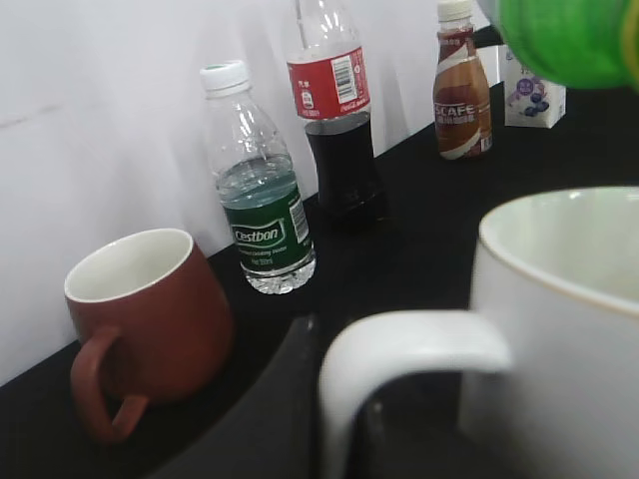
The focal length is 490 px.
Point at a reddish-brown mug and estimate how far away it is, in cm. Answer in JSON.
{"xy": [145, 318], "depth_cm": 24.8}
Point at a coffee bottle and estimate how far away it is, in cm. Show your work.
Pixel: (460, 84)
Endpoints: (434, 80), (486, 77)
Apparent size = √((486 − 434)² + (80 − 77)²) = 52 px
Physical size ≈ 4.7 cm
Depth = focal length × physical size ÷ apparent size = 490 × 4.7 ÷ 52 = 44.3 cm
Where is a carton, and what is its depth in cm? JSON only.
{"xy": [534, 94], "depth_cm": 50.2}
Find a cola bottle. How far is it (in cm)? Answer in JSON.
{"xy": [334, 111], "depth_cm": 35.4}
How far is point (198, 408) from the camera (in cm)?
26.9
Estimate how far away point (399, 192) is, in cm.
45.1
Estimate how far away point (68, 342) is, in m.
0.36
